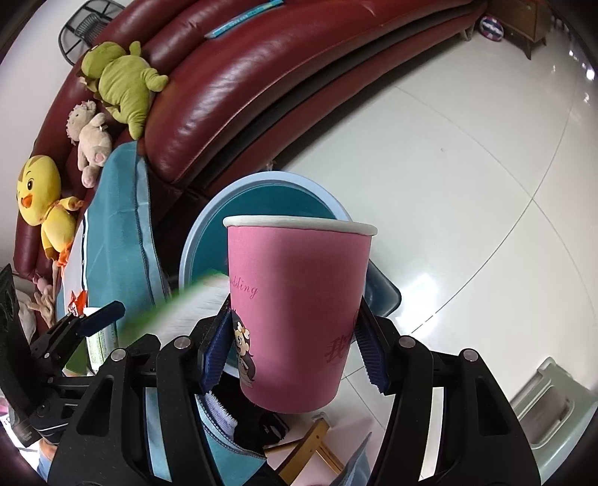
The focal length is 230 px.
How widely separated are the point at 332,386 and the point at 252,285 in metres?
0.064

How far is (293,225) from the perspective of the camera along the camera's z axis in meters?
0.074

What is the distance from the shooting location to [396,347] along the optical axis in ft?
0.234

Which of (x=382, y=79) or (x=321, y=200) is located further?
(x=382, y=79)

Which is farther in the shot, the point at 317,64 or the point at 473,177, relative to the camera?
the point at 473,177

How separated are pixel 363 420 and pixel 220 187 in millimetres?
808

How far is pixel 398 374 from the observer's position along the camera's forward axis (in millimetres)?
63

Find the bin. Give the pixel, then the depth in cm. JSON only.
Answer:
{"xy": [262, 194], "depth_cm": 27.8}

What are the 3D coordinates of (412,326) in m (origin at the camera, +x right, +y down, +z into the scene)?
(0.304, 0.223, 0.516)

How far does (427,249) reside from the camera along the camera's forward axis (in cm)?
54.5

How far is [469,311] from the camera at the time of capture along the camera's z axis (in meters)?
0.457

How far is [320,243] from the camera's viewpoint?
7.5cm

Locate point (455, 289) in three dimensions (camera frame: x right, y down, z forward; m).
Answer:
(0.418, 0.128, 0.489)

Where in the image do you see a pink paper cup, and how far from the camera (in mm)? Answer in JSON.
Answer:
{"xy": [299, 310], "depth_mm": 78}

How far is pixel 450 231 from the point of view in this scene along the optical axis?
526 mm

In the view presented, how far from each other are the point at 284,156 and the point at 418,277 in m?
0.609

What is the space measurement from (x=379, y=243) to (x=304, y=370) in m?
0.572

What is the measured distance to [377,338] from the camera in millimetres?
78

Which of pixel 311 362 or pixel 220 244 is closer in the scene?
pixel 311 362
